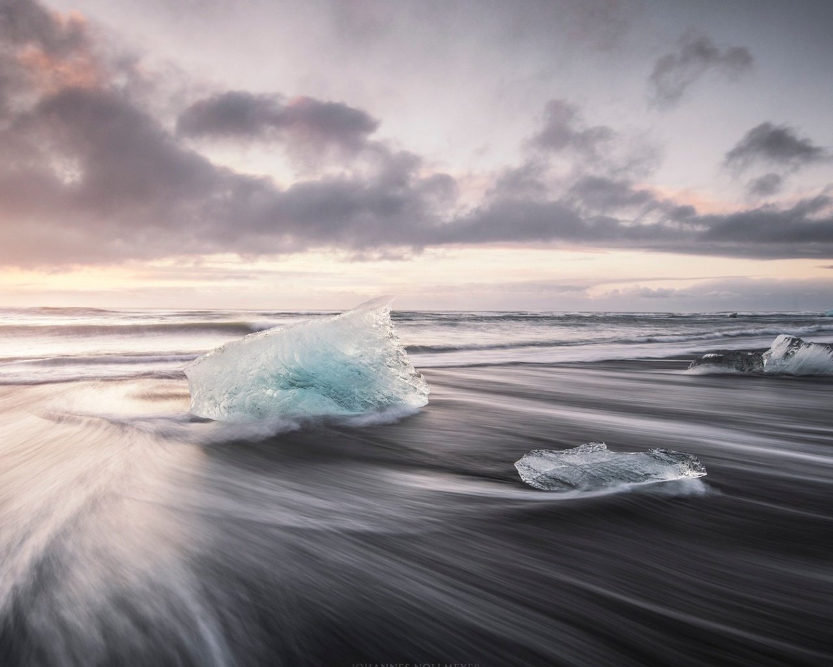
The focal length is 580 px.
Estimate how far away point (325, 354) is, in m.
3.98
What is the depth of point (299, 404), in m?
4.06
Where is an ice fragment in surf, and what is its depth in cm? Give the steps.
Location: (310, 371)
Edge pixels: (190, 384), (407, 357)
Apparent size = √((407 − 190)² + (384 − 357)²) = 219 px
Real size ≈ 150.0 cm
Depth = focal length × real size ÷ apparent size = 580 × 150.0 ÷ 219 = 397.3 cm
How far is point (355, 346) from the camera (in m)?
4.01
